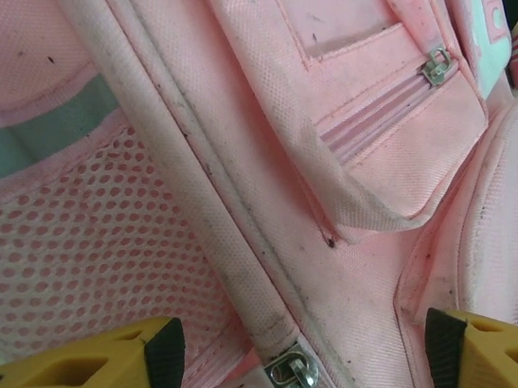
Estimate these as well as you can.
1. If this photo were rotated 90 degrees clockwise, would the zip at <352, 134> end up nearer the bottom or top?
bottom
2. One statement says the zip at <352, 134> is right of the image centre; another says it is left. Which should be accepted, the second or the first?
the first
